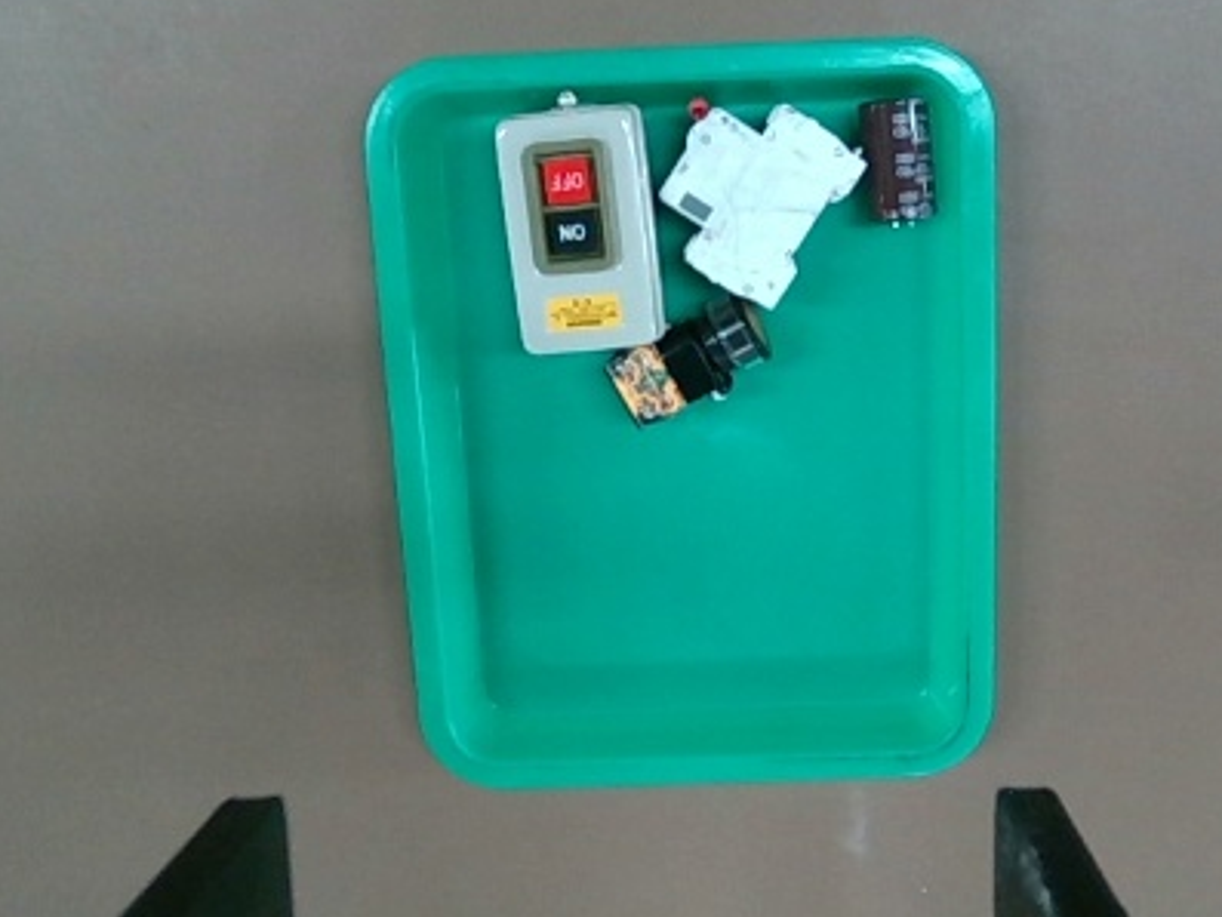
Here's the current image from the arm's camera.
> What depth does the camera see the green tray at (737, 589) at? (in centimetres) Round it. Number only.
56
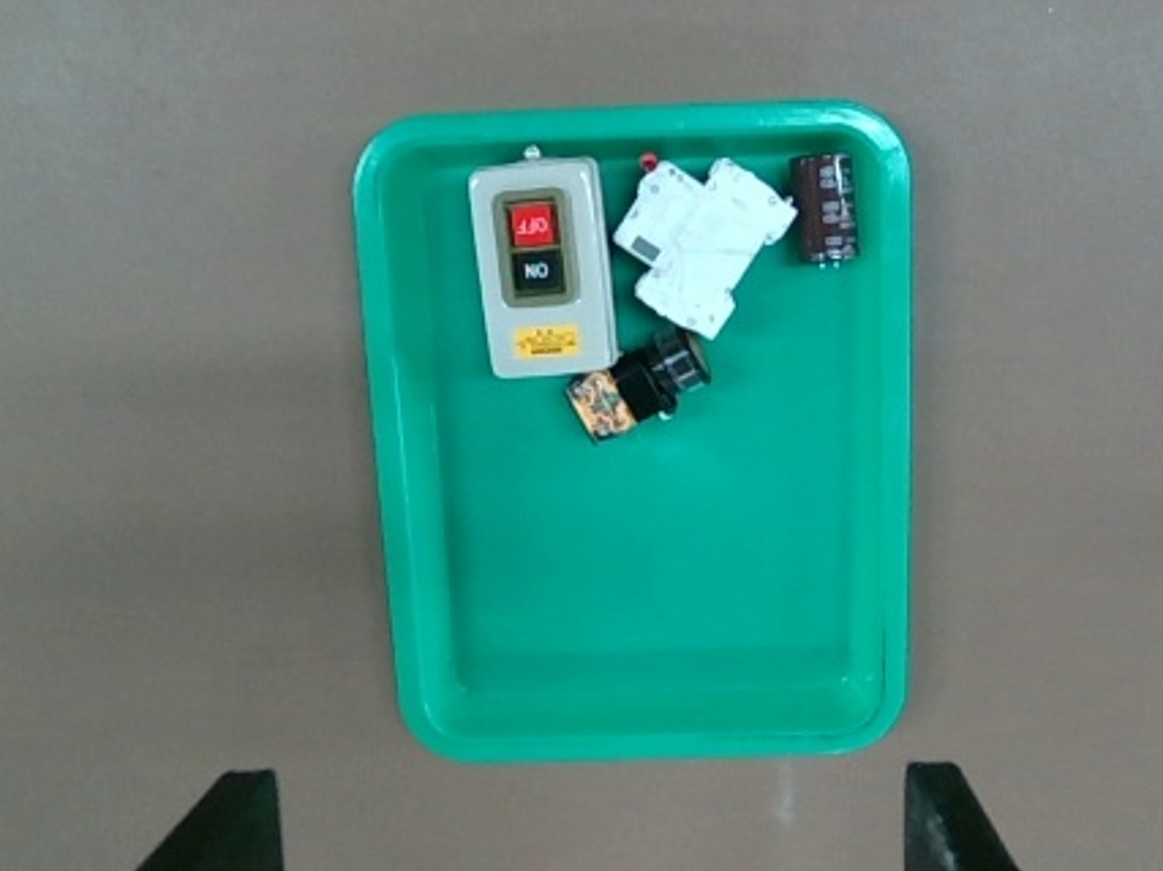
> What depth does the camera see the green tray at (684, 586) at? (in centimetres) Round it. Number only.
56
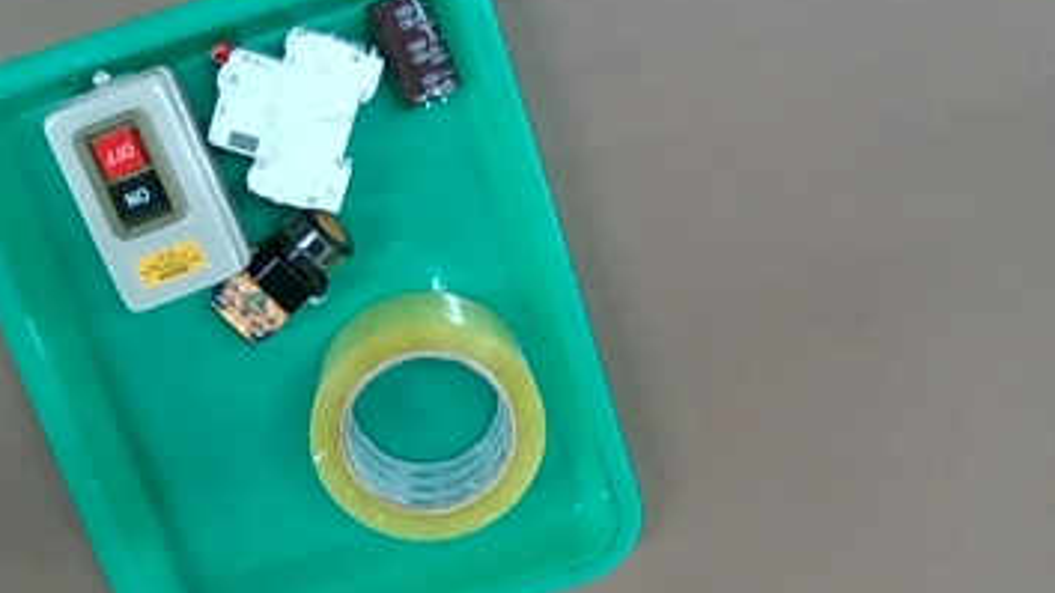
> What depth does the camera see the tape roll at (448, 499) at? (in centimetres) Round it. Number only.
56
